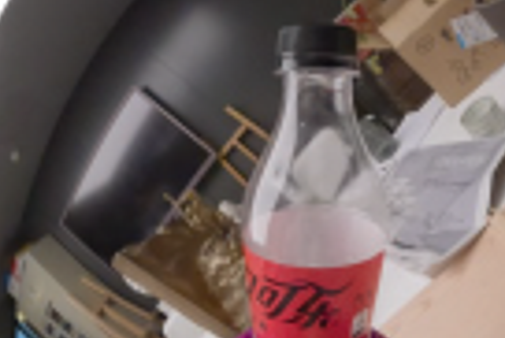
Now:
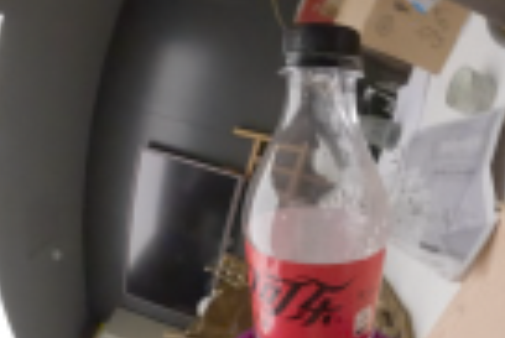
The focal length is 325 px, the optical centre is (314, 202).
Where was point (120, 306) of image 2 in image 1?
[51, 234]
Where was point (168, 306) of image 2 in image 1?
[97, 253]
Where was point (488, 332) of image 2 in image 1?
[456, 326]
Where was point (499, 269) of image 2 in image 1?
[479, 268]
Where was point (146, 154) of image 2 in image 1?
[137, 95]
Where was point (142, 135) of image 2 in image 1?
[141, 77]
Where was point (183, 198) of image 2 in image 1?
[152, 153]
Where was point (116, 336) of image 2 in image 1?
[37, 261]
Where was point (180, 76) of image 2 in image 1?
[199, 37]
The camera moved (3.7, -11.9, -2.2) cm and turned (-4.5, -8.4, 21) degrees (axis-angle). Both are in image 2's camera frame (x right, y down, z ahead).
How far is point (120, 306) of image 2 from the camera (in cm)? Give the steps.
In image 1: (51, 234)
Lens distortion: too large to triangulate
Depth ≈ 291.2 cm
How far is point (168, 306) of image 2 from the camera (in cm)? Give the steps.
In image 1: (97, 253)
Lens distortion: too large to triangulate
Depth ≈ 280.8 cm
